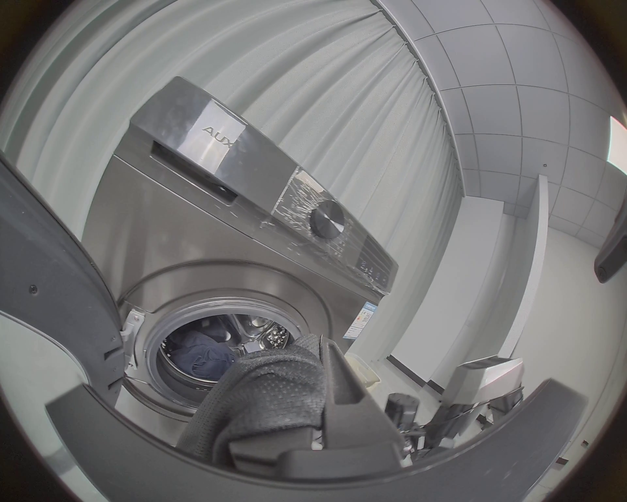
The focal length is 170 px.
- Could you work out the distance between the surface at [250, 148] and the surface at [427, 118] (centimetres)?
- 195 cm
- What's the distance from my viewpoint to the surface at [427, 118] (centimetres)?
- 119 cm
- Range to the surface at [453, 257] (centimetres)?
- 207 cm
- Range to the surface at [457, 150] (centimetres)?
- 168 cm
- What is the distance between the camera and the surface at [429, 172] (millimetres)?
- 1345 mm
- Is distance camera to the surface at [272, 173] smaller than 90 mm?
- no
